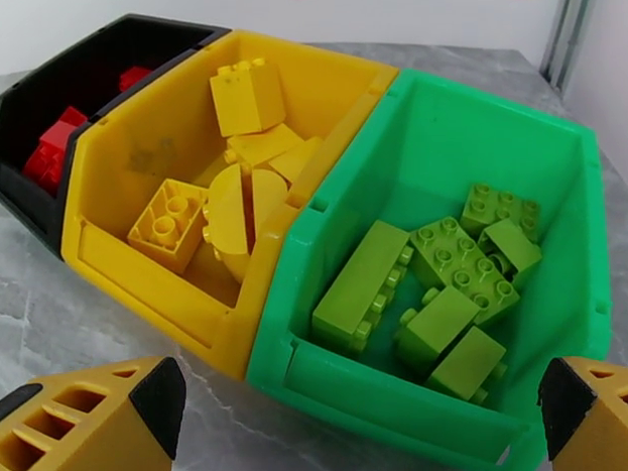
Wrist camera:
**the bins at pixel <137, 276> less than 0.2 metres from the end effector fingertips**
Yes.

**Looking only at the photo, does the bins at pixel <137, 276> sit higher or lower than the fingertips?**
Higher.

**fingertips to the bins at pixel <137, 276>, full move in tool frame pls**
Left 0.100 metres, down 0.030 metres and forward 0.069 metres.

